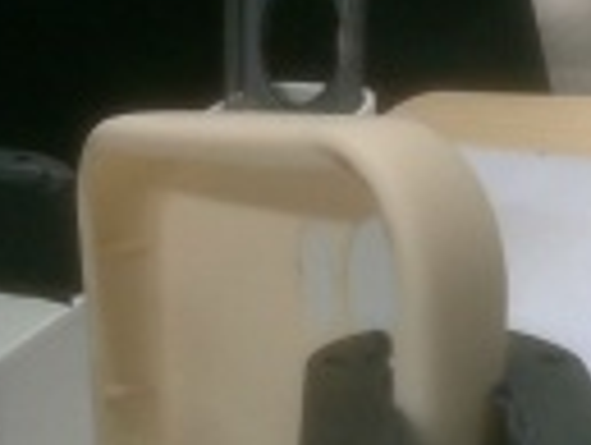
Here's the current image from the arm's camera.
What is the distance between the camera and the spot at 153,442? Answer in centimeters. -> About 15.1cm from the camera.
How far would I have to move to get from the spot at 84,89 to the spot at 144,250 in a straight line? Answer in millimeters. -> approx 941mm
